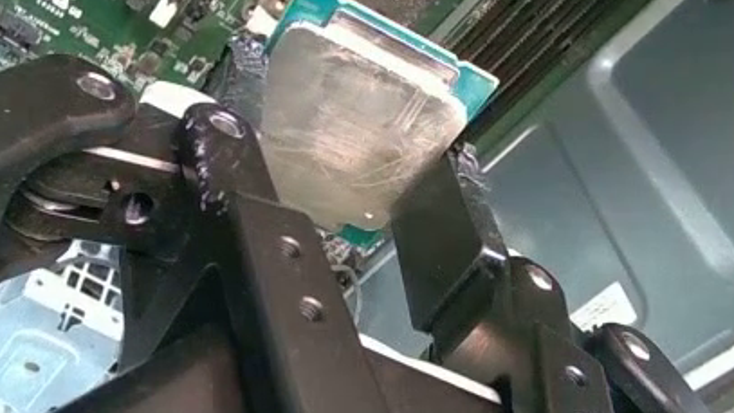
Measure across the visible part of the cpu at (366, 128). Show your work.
Real size ~ 3.9 cm
Edge pixels: (266, 74), (431, 163)
Apparent size = sqrt((431 - 266)**2 + (163 - 74)**2) = 187 px
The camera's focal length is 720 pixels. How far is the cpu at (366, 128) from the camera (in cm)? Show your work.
Distance from the camera = focal length * real size / apparent size = 720 * 3.9 / 187 = 15.0 cm
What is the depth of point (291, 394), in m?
0.067
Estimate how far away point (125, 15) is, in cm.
28.0
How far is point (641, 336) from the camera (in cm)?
11.5
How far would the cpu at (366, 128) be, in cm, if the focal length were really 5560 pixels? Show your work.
Distance from the camera = focal length * real size / apparent size = 5560 * 3.9 / 187 = 116.0 cm
